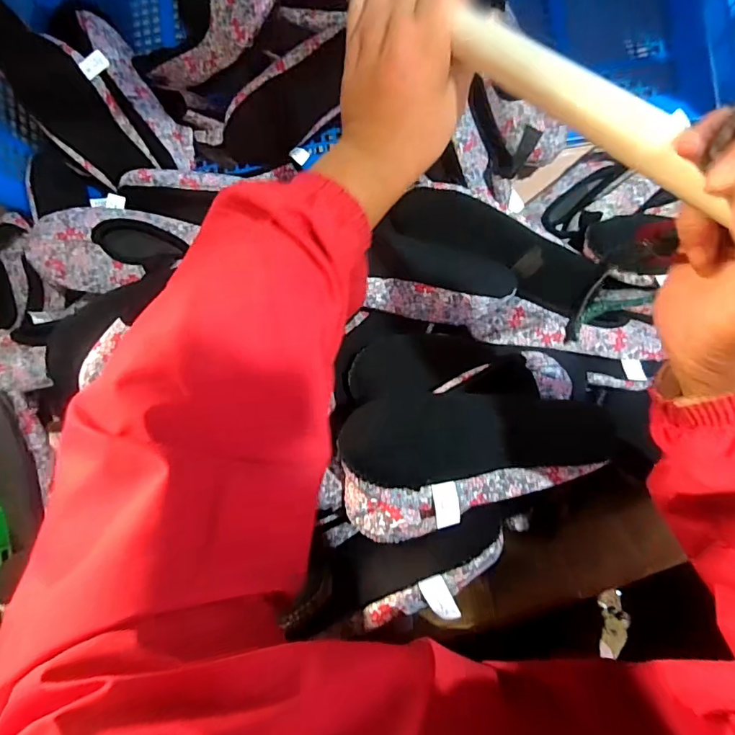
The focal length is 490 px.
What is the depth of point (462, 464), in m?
0.401
